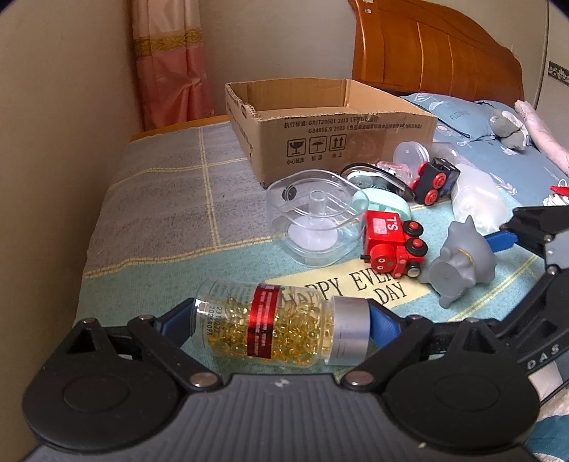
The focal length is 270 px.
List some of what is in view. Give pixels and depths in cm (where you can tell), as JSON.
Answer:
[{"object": "cardboard box", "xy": [341, 132], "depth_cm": 25.9}, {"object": "blanket", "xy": [149, 220], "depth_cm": 23.5}, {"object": "capsule bottle", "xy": [281, 332], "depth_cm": 11.9}, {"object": "red toy train", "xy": [391, 245], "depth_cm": 18.8}, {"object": "black toy engine", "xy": [436, 180], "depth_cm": 23.7}, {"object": "clear plastic holder", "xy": [317, 220]}]

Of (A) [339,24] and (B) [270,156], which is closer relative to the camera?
(B) [270,156]

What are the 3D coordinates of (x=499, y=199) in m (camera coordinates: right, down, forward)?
(0.237, -0.044, 0.215)

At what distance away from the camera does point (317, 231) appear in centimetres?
22.9

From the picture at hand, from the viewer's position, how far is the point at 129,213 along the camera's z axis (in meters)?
0.242

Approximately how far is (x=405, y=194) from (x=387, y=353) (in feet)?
0.759

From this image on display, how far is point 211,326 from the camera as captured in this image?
0.122 metres

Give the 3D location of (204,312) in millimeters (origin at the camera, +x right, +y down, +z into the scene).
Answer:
(-38, 36, 123)

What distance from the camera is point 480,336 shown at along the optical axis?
0.239ft

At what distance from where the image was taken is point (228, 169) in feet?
1.010

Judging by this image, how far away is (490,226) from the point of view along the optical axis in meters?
0.229

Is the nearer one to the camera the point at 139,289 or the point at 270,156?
the point at 139,289

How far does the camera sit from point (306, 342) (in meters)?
0.119

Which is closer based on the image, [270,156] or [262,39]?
[270,156]

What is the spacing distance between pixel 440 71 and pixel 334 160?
133.9 centimetres

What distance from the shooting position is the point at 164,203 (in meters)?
0.255

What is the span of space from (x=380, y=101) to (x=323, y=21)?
0.913 metres

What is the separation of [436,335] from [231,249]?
0.552 ft
